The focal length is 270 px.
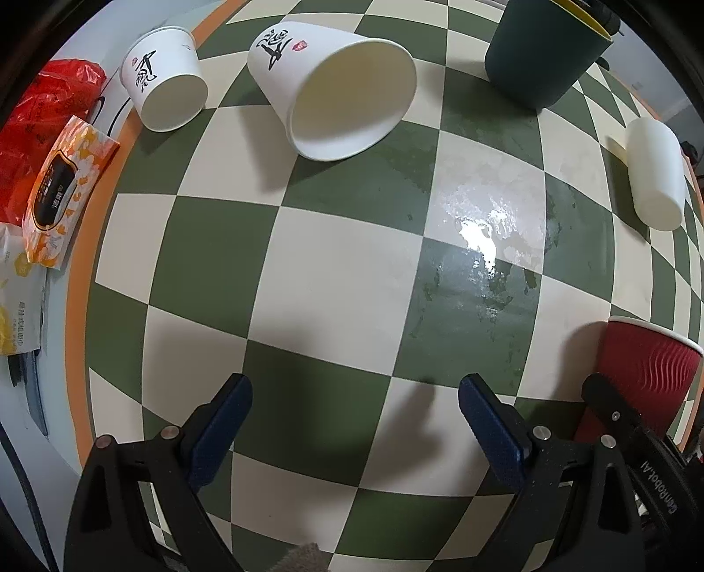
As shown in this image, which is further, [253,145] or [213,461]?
[253,145]

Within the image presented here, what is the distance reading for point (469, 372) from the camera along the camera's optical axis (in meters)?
0.136

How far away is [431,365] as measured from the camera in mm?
137

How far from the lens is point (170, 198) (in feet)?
0.474

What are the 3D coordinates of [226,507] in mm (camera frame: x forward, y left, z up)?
(136, 92, -151)

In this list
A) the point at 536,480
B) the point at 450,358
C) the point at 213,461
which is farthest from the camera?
the point at 450,358

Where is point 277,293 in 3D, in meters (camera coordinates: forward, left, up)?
(0.140, 0.041, 0.003)

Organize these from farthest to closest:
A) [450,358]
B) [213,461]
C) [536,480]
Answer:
1. [450,358]
2. [213,461]
3. [536,480]

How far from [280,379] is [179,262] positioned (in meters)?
0.096

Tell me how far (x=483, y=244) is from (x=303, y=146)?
110 mm

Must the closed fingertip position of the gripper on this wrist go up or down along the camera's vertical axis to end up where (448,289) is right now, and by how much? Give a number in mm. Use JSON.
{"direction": "up", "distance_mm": 40}

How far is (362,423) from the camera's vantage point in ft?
0.449

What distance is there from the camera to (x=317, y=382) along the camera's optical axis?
0.138 meters

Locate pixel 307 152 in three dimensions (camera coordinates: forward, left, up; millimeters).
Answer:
(121, 24, 74)

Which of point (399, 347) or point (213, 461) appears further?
point (399, 347)

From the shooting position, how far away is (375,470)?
0.444ft

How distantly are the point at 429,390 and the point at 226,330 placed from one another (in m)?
0.117

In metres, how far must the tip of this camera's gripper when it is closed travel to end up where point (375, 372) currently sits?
0.014

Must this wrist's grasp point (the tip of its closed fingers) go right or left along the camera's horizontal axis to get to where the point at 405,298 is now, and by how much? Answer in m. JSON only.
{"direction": "right", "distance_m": 0.027}

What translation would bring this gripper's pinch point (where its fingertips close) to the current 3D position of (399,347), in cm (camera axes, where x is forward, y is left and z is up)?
(0.7, -2.4, 0.9)

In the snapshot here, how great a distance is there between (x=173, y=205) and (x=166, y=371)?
110 mm

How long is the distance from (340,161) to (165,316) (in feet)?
0.474

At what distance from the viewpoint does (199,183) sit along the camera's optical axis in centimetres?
14.4

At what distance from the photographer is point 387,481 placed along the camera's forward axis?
13.5 cm

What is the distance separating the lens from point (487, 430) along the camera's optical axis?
0.083 metres

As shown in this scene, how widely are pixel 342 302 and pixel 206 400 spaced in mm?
104
